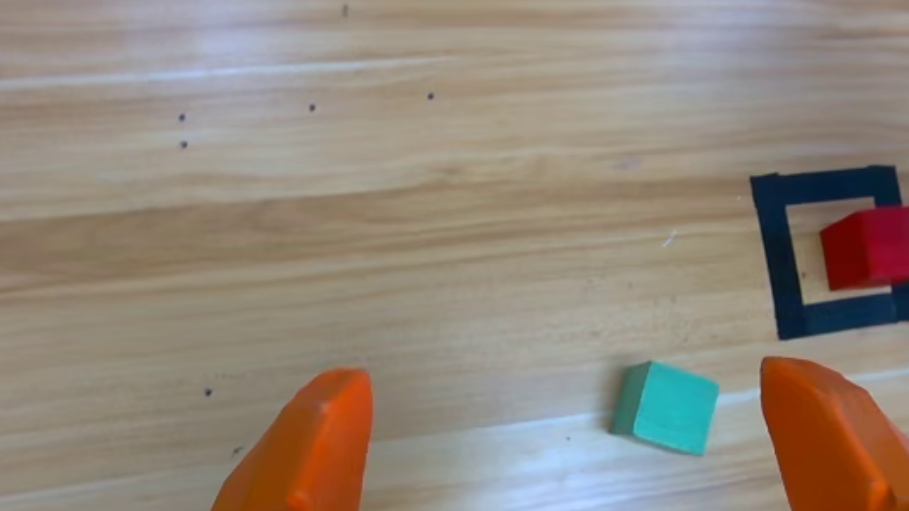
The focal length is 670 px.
Input: If the gripper were directly over the red cube located at (875, 247) but should be over the green cube located at (668, 404), which way should it shift to correct the error, right or left?
Output: Left
Input: If I put my fingers on the left side of the red cube located at (875, 247), from the camera's view, are they between the red cube located at (875, 247) and the green cube located at (668, 404)?
Output: Yes
Input: Using screen coordinates where y increases downward, is the dy needed to move a cursor from the green cube located at (668, 404) to the red cube located at (875, 247) positive or negative?
Output: Negative
